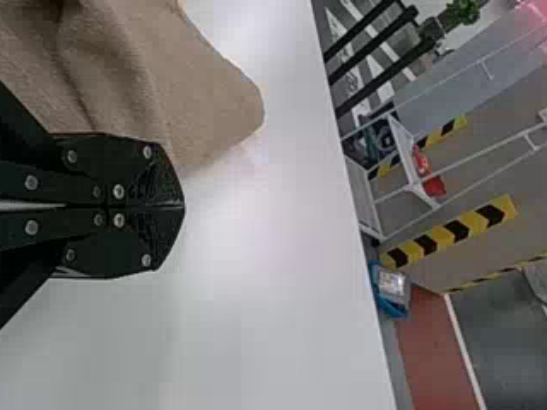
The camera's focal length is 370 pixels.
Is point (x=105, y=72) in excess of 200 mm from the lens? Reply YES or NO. YES
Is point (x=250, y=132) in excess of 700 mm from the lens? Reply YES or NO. NO
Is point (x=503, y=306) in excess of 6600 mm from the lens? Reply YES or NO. NO
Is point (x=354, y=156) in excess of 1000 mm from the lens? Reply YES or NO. YES
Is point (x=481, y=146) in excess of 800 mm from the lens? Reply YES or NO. YES
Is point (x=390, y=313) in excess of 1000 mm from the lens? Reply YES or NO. YES
